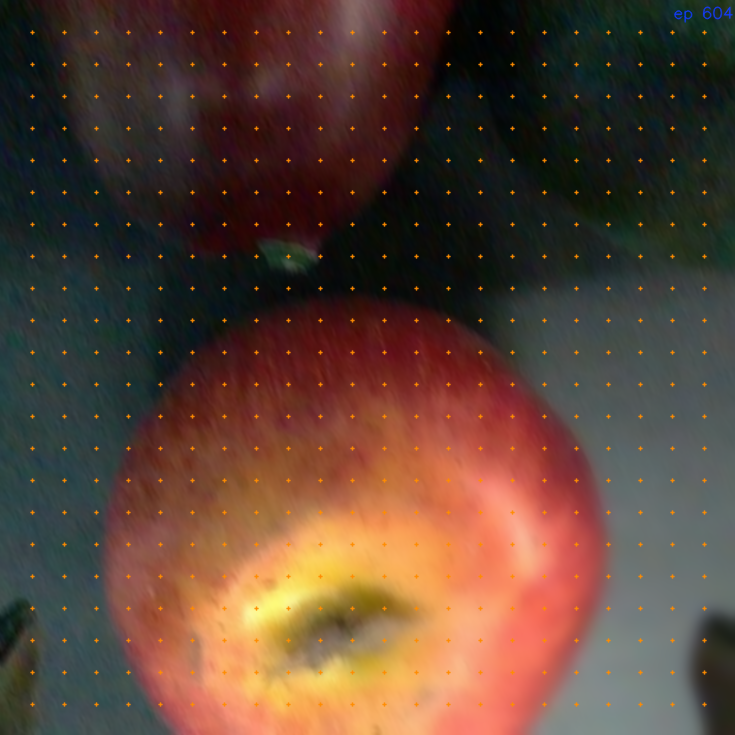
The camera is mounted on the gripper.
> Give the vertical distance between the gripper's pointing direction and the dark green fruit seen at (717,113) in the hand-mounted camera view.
5.9 cm up
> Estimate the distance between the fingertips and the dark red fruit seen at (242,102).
roughly 6.9 cm
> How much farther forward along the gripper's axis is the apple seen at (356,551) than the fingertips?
roughly 0.6 cm
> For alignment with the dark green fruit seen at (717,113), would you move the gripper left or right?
right
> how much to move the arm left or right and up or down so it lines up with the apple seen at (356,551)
0.1 cm left; 0.9 cm up
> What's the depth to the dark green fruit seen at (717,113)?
roughly 9.4 cm
